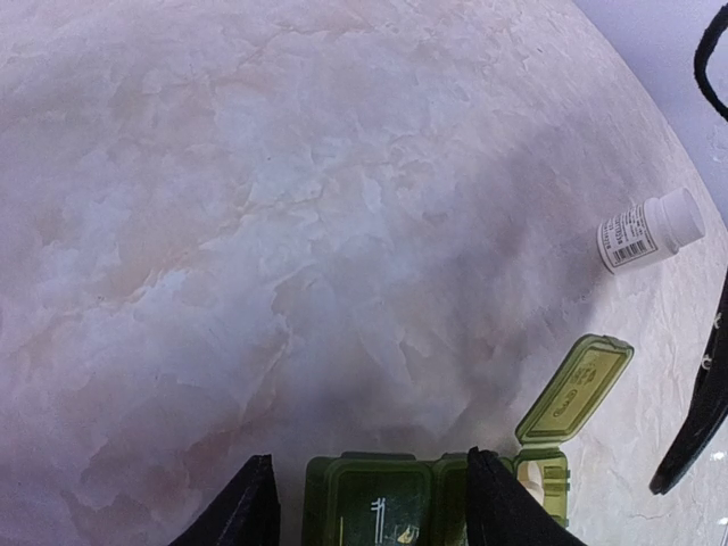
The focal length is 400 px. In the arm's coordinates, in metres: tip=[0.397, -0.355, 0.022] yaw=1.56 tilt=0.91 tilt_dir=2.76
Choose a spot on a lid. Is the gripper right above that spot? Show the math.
Lid: pixel (686, 222)
Going straight down, the gripper lands at: (370, 472)
Offset right in the picture ≈ 0.158 m
Offset up in the picture ≈ 0.090 m
Picture right, in the arm's axes = (cos(yaw), sin(yaw)) = (cos(1.56), sin(1.56)) = (0.011, 1.000)
Picture up, in the arm's axes = (-sin(yaw), cos(yaw)) = (-1.000, 0.011)
Move = offset right × picture right + offset up × picture up = 0.158 × (0.011, 1.000) + 0.090 × (-1.000, 0.011) = (-0.088, 0.159) m
Target = tip + move = (0.397, -0.355) + (-0.088, 0.159) = (0.309, -0.196) m
Length of the move = √((-0.088)² + 0.159²) = 0.182 m
Lined up (within 0.02 m)? 0.182 ≥ 0.02, so no
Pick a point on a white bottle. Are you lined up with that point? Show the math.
White bottle: pixel (648, 233)
Going straight down, the gripper lands at: (370, 472)
Offset right in the picture ≈ 0.153 m
Offset up in the picture ≈ 0.092 m
Picture right, in the arm's axes = (cos(yaw), sin(yaw)) = (cos(1.56), sin(1.56)) = (0.011, 1.000)
Picture up, in the arm's axes = (-sin(yaw), cos(yaw)) = (-1.000, 0.011)
Move = offset right × picture right + offset up × picture up = 0.153 × (0.011, 1.000) + 0.092 × (-1.000, 0.011) = (-0.090, 0.154) m
Target = tip + move = (0.397, -0.355) + (-0.090, 0.154) = (0.307, -0.201) m
Length of the move = √((-0.090)² + 0.154²) = 0.178 m
Lined up (within 0.02 m)? 0.178 ≥ 0.02, so no
